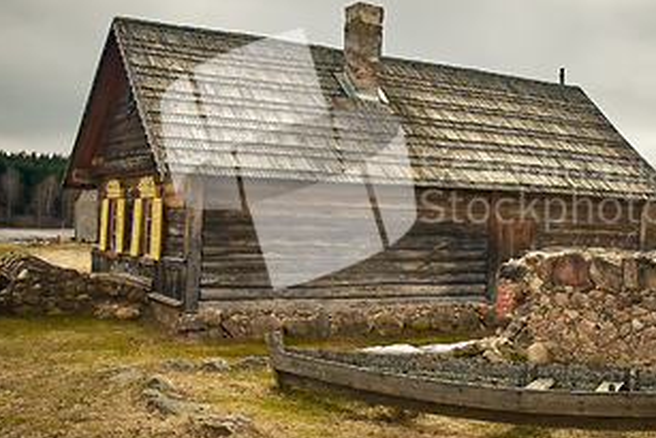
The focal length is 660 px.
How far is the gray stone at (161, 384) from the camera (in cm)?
690.6
